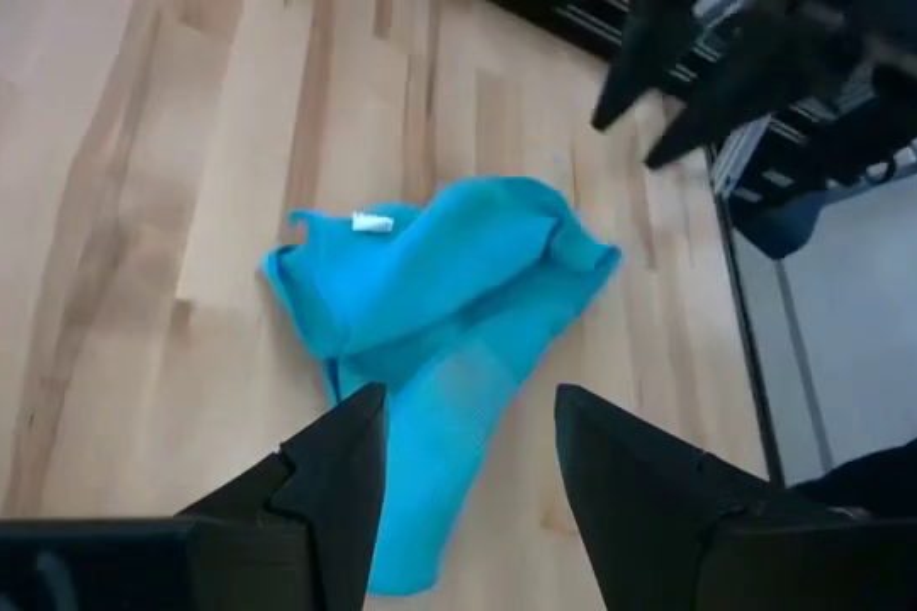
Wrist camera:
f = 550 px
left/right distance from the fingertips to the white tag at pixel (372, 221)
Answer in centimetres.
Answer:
Left: 3.9 cm
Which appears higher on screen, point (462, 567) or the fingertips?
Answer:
The fingertips
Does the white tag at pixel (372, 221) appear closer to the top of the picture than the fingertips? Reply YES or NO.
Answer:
YES
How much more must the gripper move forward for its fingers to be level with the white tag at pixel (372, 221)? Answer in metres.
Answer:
0.213 m
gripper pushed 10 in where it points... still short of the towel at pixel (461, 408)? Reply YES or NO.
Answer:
NO
